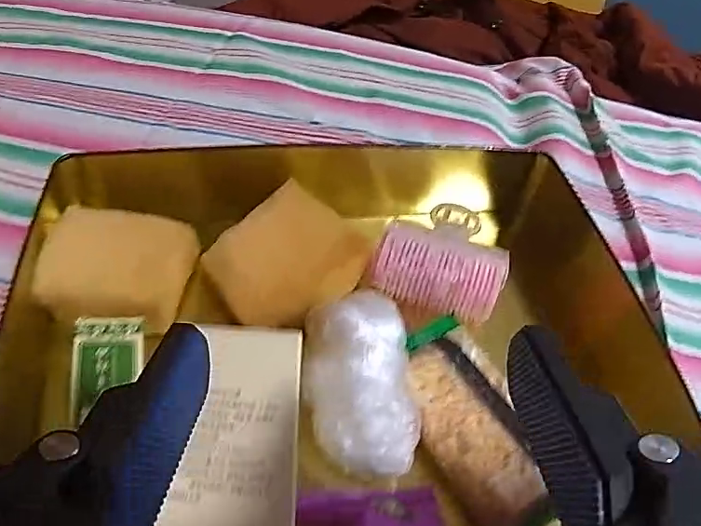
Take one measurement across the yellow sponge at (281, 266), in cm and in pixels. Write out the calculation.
Physical size ≈ 7.0 cm
Edge pixels: (230, 308), (342, 218)
Size in the image = √((342 − 230)² + (308 − 218)²) = 144 px
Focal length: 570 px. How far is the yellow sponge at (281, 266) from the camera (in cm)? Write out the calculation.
Depth = focal length × physical size / size in the image = 570 × 7.0 / 144 = 27.7 cm
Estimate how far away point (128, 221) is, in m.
0.263
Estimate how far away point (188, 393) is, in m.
0.105
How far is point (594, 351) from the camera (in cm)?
26.7
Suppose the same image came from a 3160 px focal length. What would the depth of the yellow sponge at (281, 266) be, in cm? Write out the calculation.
Depth = focal length × physical size / size in the image = 3160 × 7.0 / 144 = 153.6 cm
